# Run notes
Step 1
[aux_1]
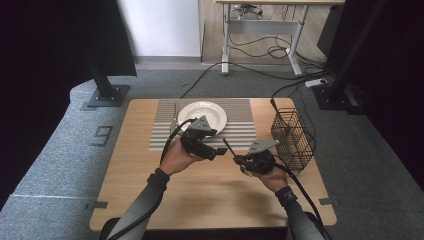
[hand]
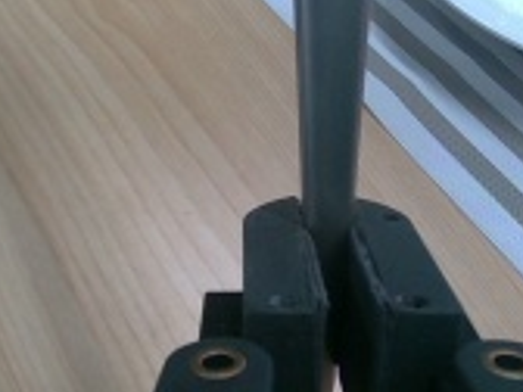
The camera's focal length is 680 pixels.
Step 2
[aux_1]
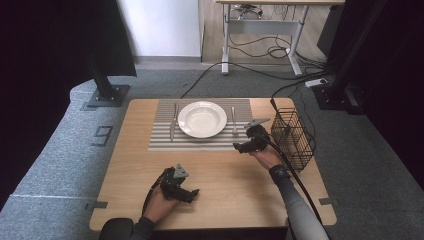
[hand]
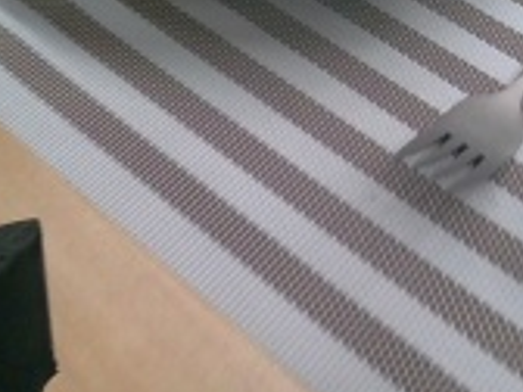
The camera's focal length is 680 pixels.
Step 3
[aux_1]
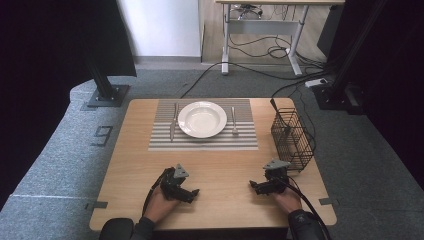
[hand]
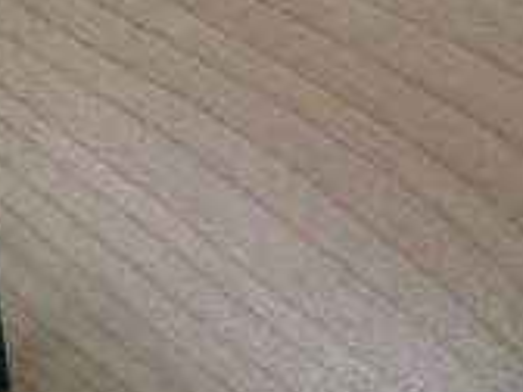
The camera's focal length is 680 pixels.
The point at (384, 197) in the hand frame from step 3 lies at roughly 115 millimetres from the camera.
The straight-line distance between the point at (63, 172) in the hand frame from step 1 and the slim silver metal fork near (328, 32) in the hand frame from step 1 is 202 millimetres.
